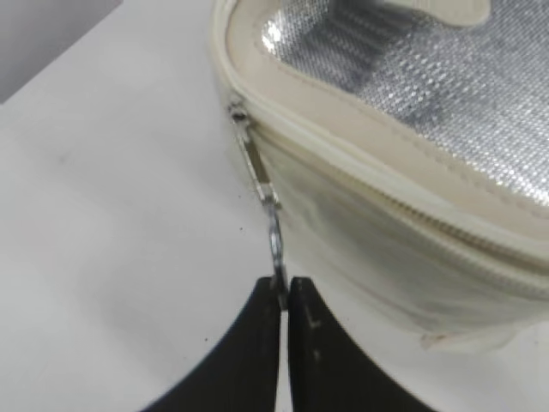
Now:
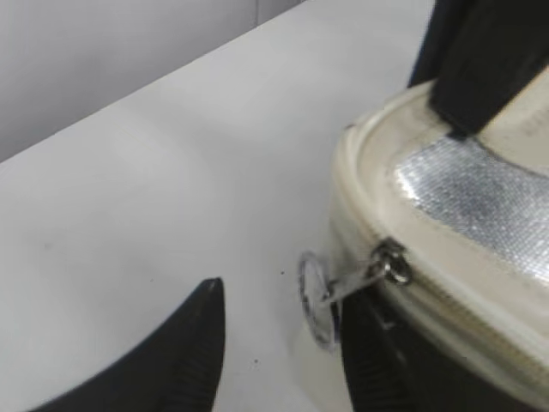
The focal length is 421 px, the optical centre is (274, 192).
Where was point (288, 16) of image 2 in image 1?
out of view
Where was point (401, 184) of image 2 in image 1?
[263, 41]
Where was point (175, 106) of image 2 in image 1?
[157, 12]
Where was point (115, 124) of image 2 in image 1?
[104, 41]
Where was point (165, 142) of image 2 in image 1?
[150, 50]
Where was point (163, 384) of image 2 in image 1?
on the gripper
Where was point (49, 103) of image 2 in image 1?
[47, 32]
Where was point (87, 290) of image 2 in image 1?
[99, 189]
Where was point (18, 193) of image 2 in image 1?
[33, 118]
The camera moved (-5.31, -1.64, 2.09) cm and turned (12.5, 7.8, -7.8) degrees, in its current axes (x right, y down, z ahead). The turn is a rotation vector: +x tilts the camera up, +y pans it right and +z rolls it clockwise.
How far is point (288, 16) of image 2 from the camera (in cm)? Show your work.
In image 1: out of view, so can't triangulate
Depth: about 47.2 cm
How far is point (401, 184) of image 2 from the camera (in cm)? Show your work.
In image 1: (263, 41)
Lens distortion: small
With the camera's turn undone = (263, 41) rotated by (-12.5, -7.8, 7.8) degrees = (221, 134)
Shift in x = 221 - 401 = -180 px
Pixels from centre = 221 - 274 = -53 px
Depth = (focal length * move right - pixels from centre * move ahead) / shift = (421 * (-5.31) - (-53) * 2.09) / (-180) = (-2235.51 - (-110.77)) / (-180) = -2124.74 / (-180) = 11.8 cm
